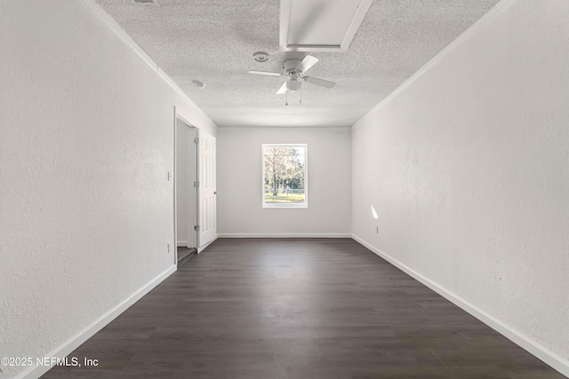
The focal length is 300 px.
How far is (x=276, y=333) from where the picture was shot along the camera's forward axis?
6.98 ft

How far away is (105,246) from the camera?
89.5 inches

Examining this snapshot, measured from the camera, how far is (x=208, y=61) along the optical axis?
309 centimetres

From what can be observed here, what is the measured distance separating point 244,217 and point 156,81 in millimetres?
3731

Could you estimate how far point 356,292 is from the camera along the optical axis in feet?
9.80

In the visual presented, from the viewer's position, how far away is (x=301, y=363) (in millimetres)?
1765

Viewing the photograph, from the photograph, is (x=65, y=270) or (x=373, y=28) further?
(x=373, y=28)

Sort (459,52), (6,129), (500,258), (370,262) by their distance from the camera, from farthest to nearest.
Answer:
(370,262)
(459,52)
(500,258)
(6,129)

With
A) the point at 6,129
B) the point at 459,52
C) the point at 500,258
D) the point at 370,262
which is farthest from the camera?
the point at 370,262

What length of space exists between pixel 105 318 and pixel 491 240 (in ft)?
9.73

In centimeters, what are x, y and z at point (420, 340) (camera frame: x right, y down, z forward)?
(92, 103, 204)

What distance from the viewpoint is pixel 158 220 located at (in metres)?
3.29

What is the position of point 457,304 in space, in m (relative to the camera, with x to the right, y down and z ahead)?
(1.53, 1.02, 2.64)

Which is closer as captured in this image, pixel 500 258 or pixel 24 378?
pixel 24 378

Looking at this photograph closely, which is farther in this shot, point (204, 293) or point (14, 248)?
point (204, 293)

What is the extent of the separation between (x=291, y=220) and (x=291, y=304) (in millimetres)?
3909

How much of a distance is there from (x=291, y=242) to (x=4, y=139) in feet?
15.8

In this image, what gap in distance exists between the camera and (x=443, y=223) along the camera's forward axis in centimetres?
291

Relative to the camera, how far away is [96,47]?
219 centimetres

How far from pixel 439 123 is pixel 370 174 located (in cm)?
229

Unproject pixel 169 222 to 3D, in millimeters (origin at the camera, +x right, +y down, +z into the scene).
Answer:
(-1381, 395, 3588)

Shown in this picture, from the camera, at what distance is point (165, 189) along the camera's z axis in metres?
3.50

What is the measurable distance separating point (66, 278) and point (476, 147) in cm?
310
